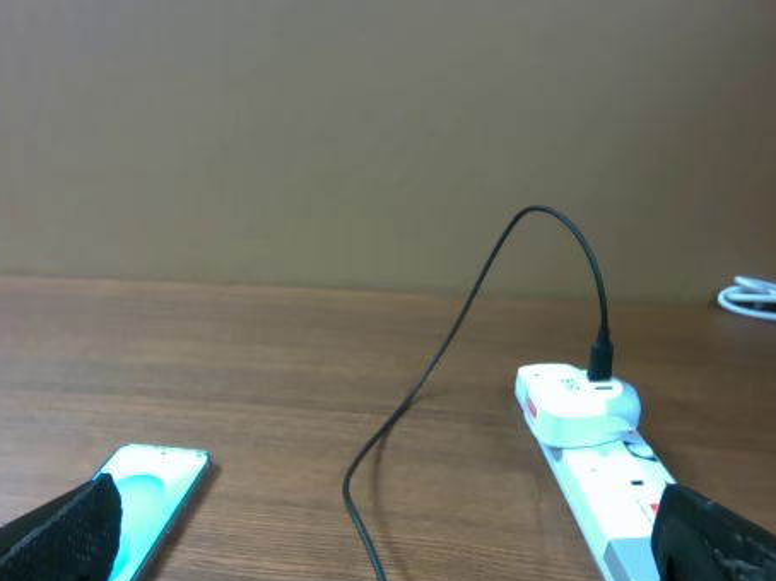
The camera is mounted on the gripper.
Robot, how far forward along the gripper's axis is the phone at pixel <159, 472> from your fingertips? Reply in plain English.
The fingertips would draw level with the phone at pixel <159, 472> after a forward move of 20.7 cm.
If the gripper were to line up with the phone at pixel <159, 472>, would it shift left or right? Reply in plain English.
Relative to the gripper, the phone at pixel <159, 472> is on the left.
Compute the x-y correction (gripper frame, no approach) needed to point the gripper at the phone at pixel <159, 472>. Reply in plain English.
The in-plane displacement from the gripper axis to the phone at pixel <159, 472> amounts to 14.9 cm left and 17.5 cm down.
